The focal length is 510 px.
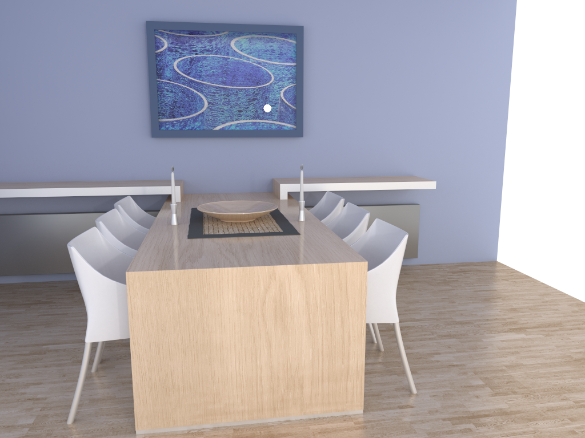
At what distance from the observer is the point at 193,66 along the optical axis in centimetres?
407

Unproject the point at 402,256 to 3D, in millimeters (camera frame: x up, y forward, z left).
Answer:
(-180, 2399, -521)

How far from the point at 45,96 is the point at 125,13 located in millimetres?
911

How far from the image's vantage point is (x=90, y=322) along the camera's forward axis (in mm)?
2194

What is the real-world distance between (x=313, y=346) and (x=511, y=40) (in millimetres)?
3673

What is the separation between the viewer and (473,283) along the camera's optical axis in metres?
4.22

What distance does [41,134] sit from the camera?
4042 mm

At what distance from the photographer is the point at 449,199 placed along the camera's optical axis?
471 cm

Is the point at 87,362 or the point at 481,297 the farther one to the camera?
the point at 481,297

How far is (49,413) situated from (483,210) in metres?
3.95

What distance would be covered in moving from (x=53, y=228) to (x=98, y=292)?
7.36 feet

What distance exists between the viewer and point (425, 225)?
4719 mm

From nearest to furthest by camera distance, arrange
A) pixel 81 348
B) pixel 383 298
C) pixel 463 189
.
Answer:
pixel 383 298, pixel 81 348, pixel 463 189

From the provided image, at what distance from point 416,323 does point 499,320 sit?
0.58 metres

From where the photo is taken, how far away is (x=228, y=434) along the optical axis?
84.9 inches

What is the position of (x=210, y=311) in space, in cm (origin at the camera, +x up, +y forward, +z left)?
(-39, 211, 34)

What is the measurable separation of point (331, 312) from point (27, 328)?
2196mm

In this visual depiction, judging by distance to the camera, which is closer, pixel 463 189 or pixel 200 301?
pixel 200 301

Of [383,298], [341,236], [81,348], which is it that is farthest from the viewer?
[341,236]

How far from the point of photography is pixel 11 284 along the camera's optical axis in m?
4.16

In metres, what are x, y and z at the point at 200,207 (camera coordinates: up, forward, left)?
(0.07, 3.14, 0.57)

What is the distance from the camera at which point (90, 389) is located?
252cm

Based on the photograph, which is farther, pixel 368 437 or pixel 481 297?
pixel 481 297
